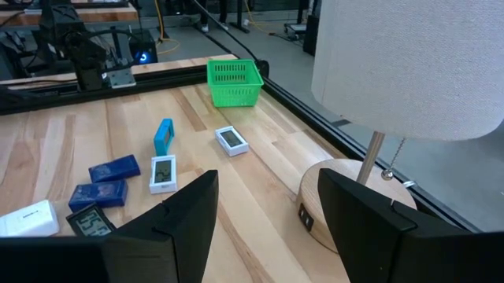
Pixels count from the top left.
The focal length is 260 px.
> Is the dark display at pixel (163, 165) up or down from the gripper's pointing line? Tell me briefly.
It's down.
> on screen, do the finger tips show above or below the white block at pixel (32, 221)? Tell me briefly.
The finger tips appear above the white block at pixel (32, 221) in the image.
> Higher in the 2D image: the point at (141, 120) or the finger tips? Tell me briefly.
In the 2D image, the point at (141, 120) appears higher than the finger tips.
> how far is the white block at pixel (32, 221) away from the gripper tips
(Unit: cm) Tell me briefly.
30.6 centimeters away.
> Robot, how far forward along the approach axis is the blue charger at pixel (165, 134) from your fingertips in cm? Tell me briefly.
29.5 centimeters.
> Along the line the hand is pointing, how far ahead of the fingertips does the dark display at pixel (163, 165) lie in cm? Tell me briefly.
About 24.3 centimeters.
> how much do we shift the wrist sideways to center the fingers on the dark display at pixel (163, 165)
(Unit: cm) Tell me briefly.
Estimate: 13.9 centimeters to the left.
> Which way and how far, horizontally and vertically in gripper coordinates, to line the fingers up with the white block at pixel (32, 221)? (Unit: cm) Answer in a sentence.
Move the gripper 24.7 centimeters to the left and 12.4 centimeters down.
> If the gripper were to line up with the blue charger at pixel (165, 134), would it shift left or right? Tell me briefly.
The blue charger at pixel (165, 134)? left.
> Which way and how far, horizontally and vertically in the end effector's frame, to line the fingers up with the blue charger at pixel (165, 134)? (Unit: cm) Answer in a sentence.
It's 14.8 centimeters to the left and 8.0 centimeters down in the gripper's frame.
